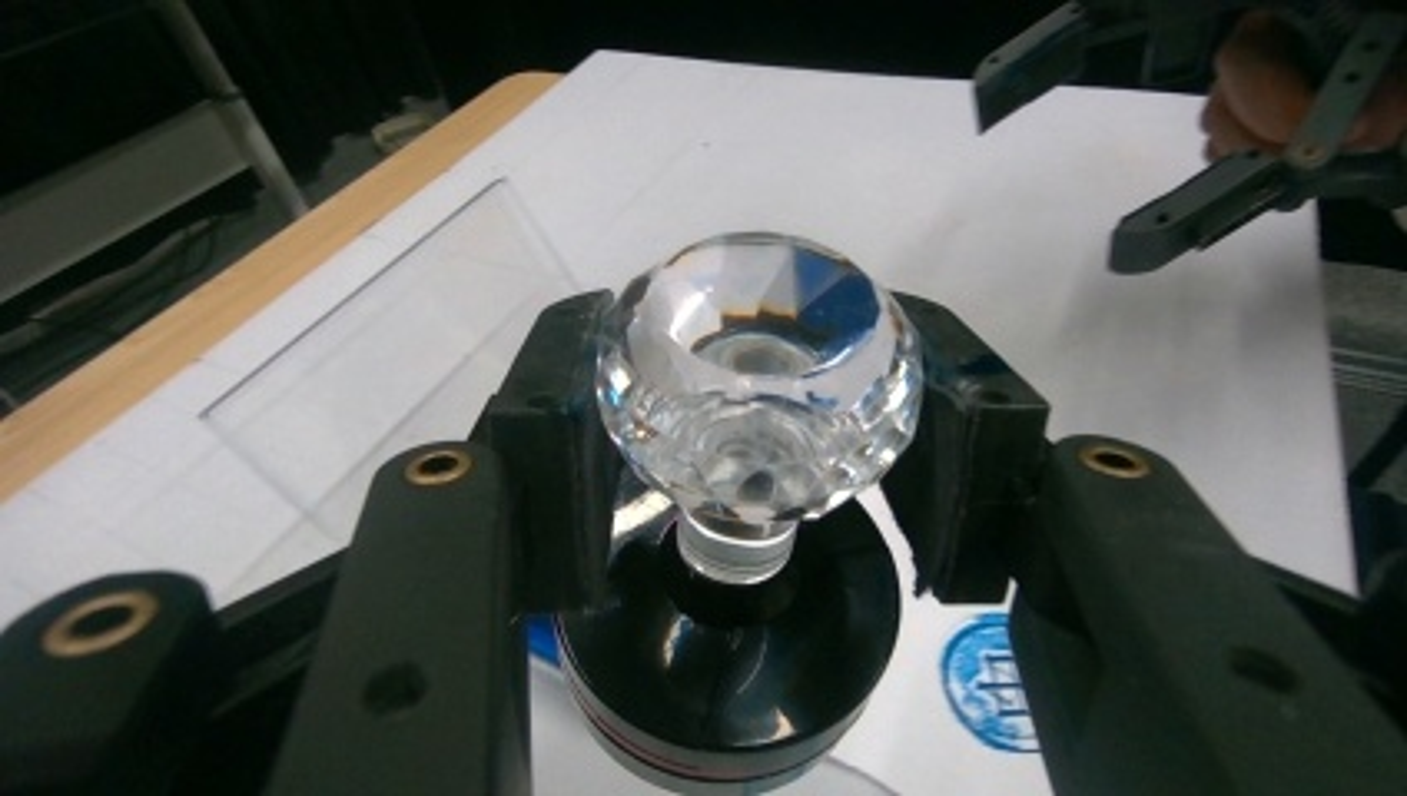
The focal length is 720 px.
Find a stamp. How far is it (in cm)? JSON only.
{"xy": [980, 671], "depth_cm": 21.7}
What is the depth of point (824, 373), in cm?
8.0
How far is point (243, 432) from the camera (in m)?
0.210
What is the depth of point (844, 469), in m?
0.080
